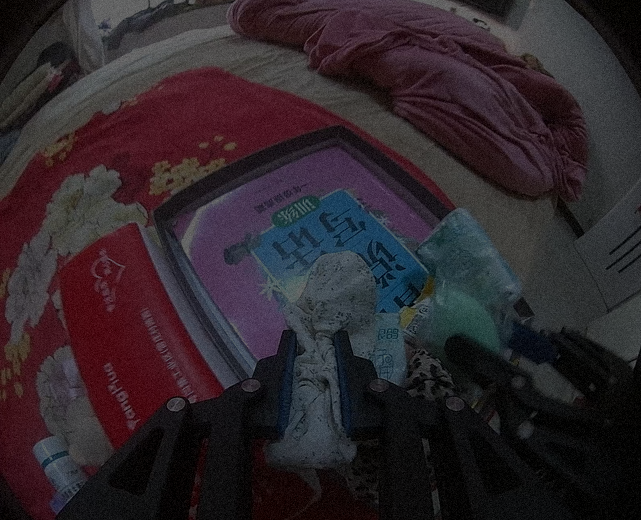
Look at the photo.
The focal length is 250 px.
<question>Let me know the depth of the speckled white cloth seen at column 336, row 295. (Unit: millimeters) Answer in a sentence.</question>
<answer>From the lens, the speckled white cloth seen at column 336, row 295 is about 120 millimetres away.</answer>
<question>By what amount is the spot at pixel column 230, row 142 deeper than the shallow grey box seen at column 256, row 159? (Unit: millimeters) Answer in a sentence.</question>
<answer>The difference in camera distance, the spot at pixel column 230, row 142 minus the shallow grey box seen at column 256, row 159, is 44 millimetres.</answer>
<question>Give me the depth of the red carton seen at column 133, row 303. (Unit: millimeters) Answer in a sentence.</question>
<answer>The range from the camera to the red carton seen at column 133, row 303 is 94 millimetres.</answer>
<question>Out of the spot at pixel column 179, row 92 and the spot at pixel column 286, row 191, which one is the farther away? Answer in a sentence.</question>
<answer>Depth comparison of the spot at pixel column 179, row 92 and the spot at pixel column 286, row 191: the farther is the spot at pixel column 179, row 92.</answer>
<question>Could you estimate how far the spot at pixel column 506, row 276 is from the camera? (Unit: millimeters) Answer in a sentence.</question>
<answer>The distance from the camera to the spot at pixel column 506, row 276 is 127 millimetres.</answer>
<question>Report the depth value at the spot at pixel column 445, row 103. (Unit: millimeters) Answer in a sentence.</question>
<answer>The spot at pixel column 445, row 103 is at a depth of 275 millimetres.</answer>
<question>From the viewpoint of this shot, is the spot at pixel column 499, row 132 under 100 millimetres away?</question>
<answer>Nope</answer>
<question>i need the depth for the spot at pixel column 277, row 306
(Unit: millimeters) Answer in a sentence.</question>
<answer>The distance between the lens and the spot at pixel column 277, row 306 is 184 millimetres.</answer>
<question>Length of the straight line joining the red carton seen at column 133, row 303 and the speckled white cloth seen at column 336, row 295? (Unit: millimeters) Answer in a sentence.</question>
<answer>A string stretched from the red carton seen at column 133, row 303 to the speckled white cloth seen at column 336, row 295 would measure 101 millimetres.</answer>
